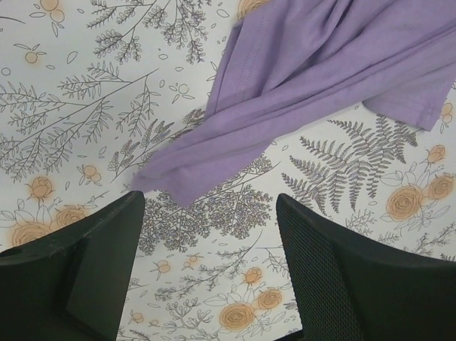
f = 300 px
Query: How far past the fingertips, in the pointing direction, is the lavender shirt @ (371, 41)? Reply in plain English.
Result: The fingertips would draw level with the lavender shirt @ (371, 41) after a forward move of 12.9 cm.
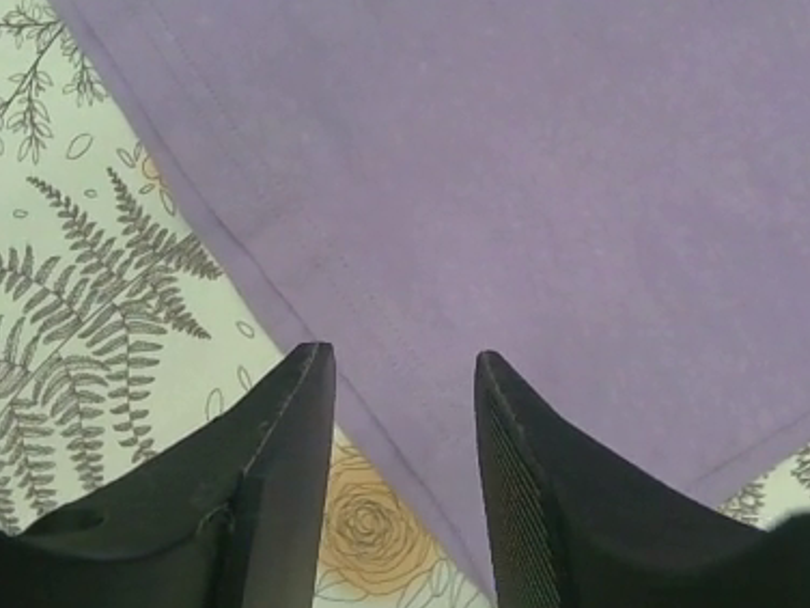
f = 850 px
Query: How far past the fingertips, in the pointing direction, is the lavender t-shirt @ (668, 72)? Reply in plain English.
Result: The fingertips would draw level with the lavender t-shirt @ (668, 72) after a forward move of 10.4 cm.
